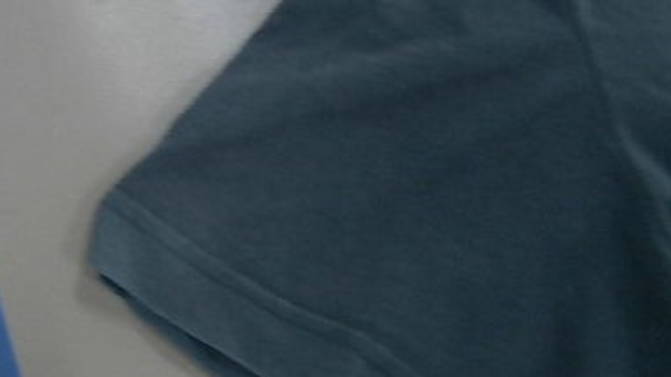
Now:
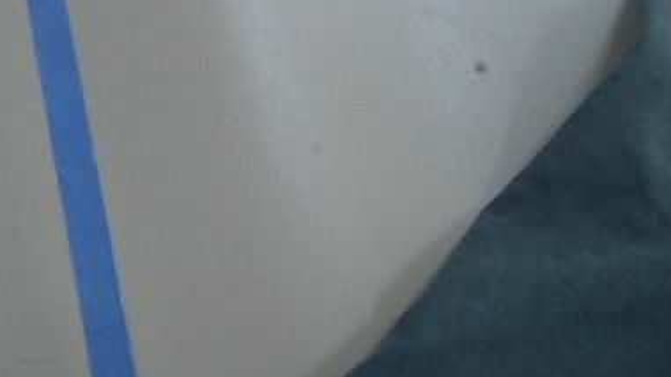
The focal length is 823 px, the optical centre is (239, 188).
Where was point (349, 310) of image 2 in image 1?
[135, 127]
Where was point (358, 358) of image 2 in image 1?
[144, 162]
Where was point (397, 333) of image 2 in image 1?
[171, 139]
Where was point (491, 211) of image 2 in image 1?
[251, 40]
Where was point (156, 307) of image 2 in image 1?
out of view
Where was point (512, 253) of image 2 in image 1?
[269, 71]
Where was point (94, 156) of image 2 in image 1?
out of view
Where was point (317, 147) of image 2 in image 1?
[103, 3]
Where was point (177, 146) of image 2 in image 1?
out of view
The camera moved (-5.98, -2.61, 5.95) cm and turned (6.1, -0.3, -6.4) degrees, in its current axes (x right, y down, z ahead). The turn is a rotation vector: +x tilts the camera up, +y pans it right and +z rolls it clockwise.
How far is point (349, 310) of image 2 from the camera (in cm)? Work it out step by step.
Match in image 1: (135, 127)
Lens distortion: small
Corrected for the turn = (135, 127) rotated by (-6.1, 0.3, 6.4) degrees = (142, 204)
Parallax in x = 142 - 349 = -207 px
Pixels from centre = 142 - 239 = -97 px
Depth = (focal length * move right - pixels from centre * move ahead) / parallax = (823 * (-5.98) - (-97) * 5.95) / (-207) = (-4921.54 - (-577.15)) / (-207) = -4344.39 / (-207) = 21.0 cm
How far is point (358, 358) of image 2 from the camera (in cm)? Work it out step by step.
Match in image 1: (144, 162)
Lens distortion: small
Corrected for the turn = (144, 162) rotated by (-6.1, 0.3, 6.4) degrees = (147, 239)
Parallax in x = 147 - 358 = -211 px
Pixels from centre = 147 - 239 = -92 px
Depth = (focal length * move right - pixels from centre * move ahead) / parallax = (823 * (-5.98) - (-92) * 5.95) / (-211) = (-4921.54 - (-547.4)) / (-211) = -4374.14 / (-211) = 20.7 cm
